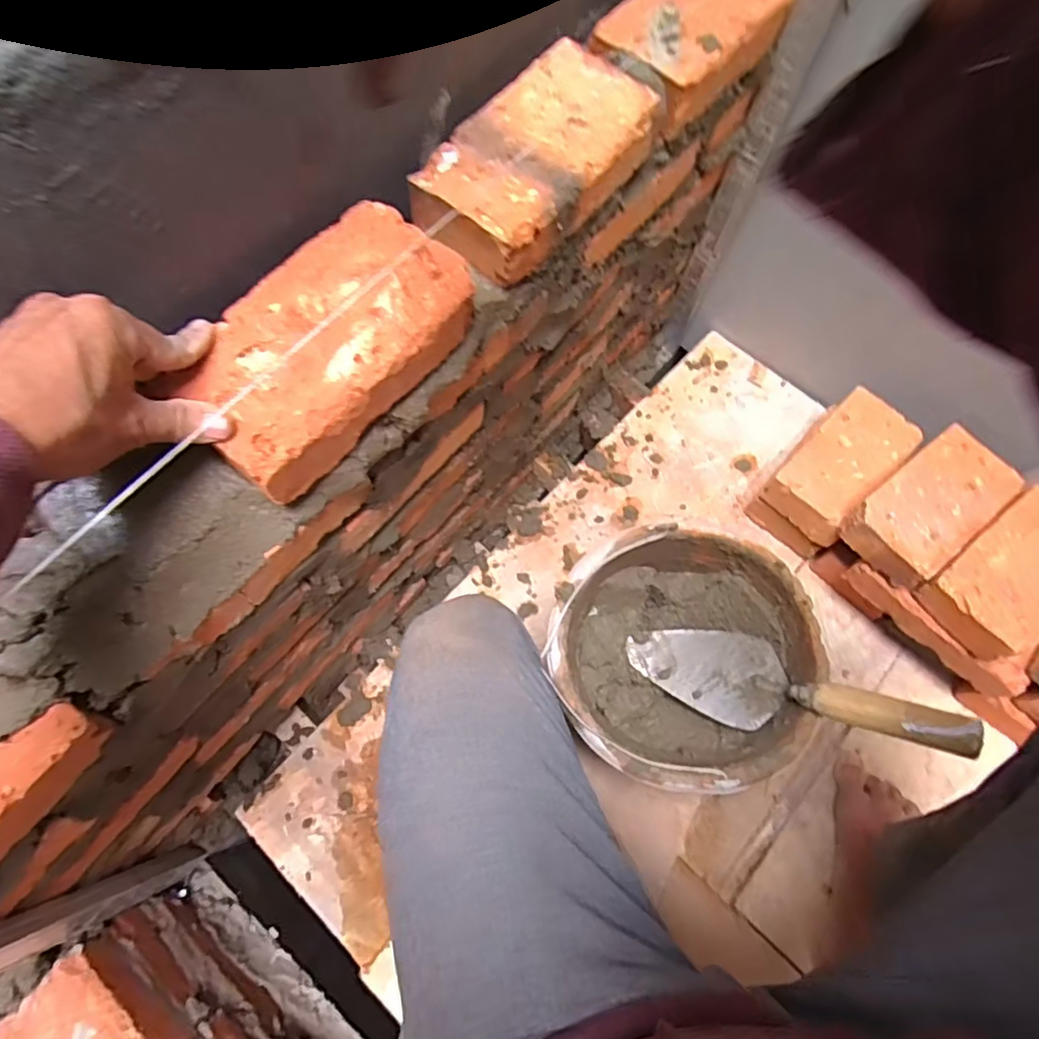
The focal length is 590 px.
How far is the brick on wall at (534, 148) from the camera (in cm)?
44.6
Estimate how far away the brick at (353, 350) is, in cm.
38.5
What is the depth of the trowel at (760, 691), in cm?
55.7
